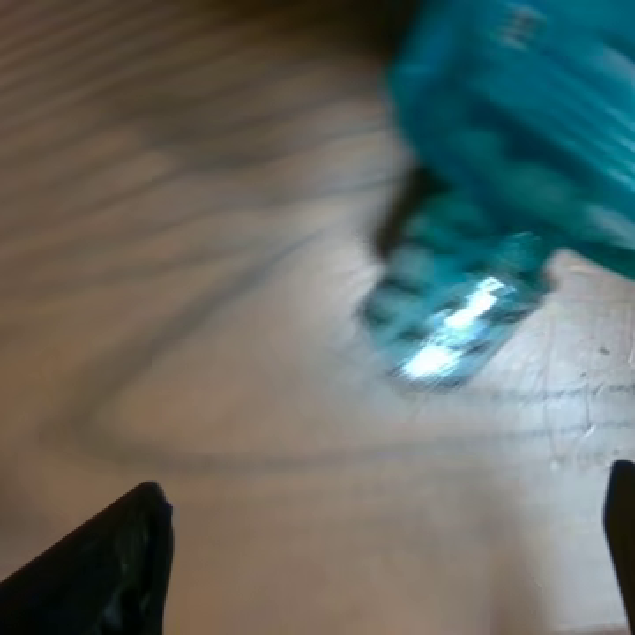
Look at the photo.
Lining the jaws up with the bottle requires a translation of 3.6 cm right and 6.3 cm up.
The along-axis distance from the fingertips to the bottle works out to 2.1 cm.
